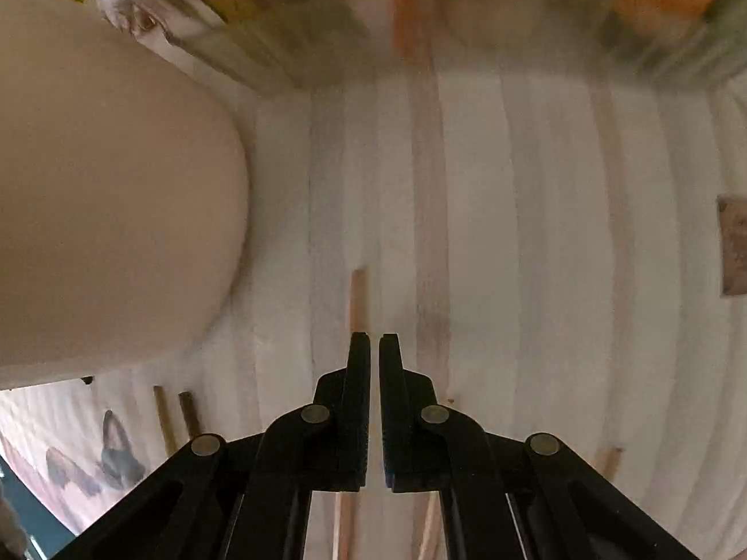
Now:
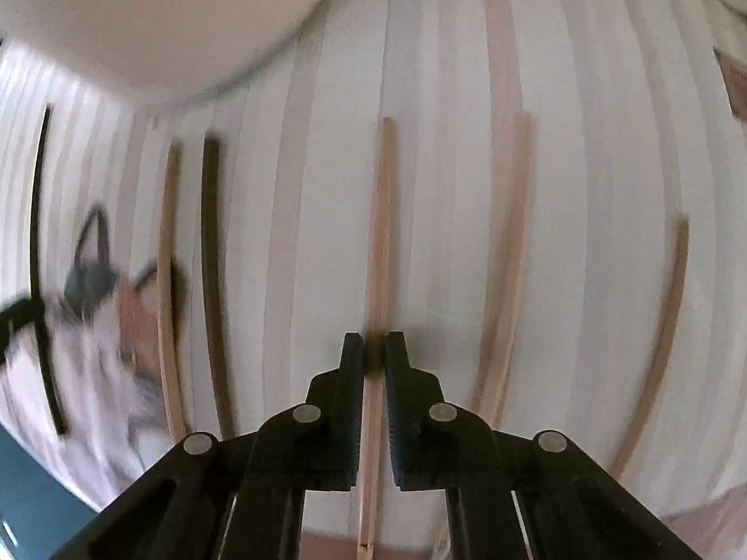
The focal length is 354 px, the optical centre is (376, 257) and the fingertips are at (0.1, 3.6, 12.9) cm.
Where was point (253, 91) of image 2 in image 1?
[207, 350]
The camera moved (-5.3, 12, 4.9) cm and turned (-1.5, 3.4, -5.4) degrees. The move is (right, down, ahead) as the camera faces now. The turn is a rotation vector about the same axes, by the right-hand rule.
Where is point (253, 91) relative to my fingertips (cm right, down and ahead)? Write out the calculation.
Same point in image 1: (207, 350)
Lens distortion: too large to triangulate
Estimated depth ≈ 13.4 cm
Right of the camera ≈ -5.3 cm
Down from the camera ≈ -7.2 cm
From the fingertips = (right, down, depth) − fingertips = (-5.3, -7.2, 13.4) − (0.1, 3.6, 12.9) = (-5.4, -10.8, 0.5) cm
If I closed now, would that point be between the fingertips? no
